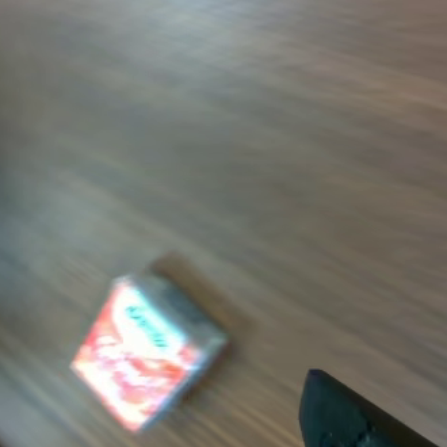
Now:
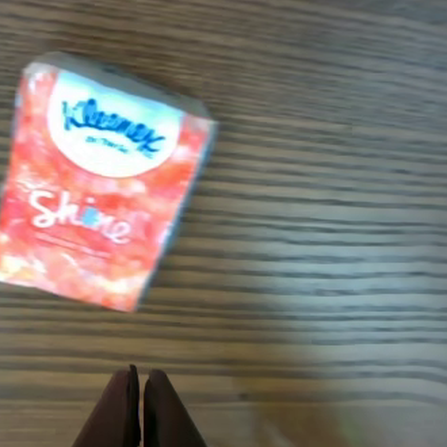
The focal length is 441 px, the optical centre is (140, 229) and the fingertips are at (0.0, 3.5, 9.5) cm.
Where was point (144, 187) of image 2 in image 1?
[156, 368]
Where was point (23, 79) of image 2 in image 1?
[114, 282]
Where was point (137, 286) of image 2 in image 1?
[139, 422]
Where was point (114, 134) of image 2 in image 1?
[145, 331]
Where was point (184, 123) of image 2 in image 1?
[183, 345]
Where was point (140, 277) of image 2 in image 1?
[142, 417]
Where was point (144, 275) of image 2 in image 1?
[145, 418]
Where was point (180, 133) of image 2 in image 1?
[180, 349]
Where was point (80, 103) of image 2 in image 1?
[130, 307]
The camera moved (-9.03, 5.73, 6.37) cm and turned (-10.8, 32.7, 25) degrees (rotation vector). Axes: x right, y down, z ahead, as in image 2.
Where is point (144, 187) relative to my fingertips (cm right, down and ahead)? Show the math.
In image 1: (156, 368)
Lens distortion: small
Corrected for the turn = (156, 368) rotated by (10.8, -32.7, -25) degrees = (-59, 329)
Shift in x = -59 - 144 = -203 px
Pixels from centre = -59 - 140 = -199 px
Depth = (focal length * move right - pixels from centre * move ahead) / shift = (441 * (-9.03) - (-199) * 6.37) / (-203) = (-3982.23 - (-1267.63)) / (-203) = -2714.6 / (-203) = 13.4 cm
Right of the camera = (x - centre x) * depth / focal length = (144 - 140) * 13.4 / 441 = 0.1 cm
Down from the camera = (y - centre y) * depth / focal length = (187 - 229) * 13.4 / 441 = -1.3 cm
Offset = (right, down, depth) - fingertips = (0.1, -1.3, 13.4) - (0.0, 3.5, 9.5) = (0.1, -4.8, 3.9) cm
Would closing now pinch that exact spot? no
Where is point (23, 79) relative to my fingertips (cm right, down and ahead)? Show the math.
In image 1: (114, 282)
Lens distortion: small
Corrected for the turn = (114, 282) rotated by (10.8, -32.7, -25) degrees = (-157, 272)
Shift in y = 272 - 79 = 193 px
Pixels from centre = 272 - 229 = 43 px
Depth = (focal length * move down - pixels from centre * move ahead) / shift = (441 * 5.73 - 43 * 6.37) / 193 = (2526.93 - 273.91) / 193 = 2253.02 / 193 = 11.7 cm
Right of the camera = (x - centre x) * depth / focal length = (23 - 140) * 11.7 / 441 = -3.1 cm
Down from the camera = (y - centre y) * depth / focal length = (79 - 229) * 11.7 / 441 = -4.0 cm
Offset = (right, down, depth) - fingertips = (-3.1, -4.0, 11.7) - (0.0, 3.5, 9.5) = (-3.1, -7.5, 2.2) cm
Would closing now pinch that exact spot? no
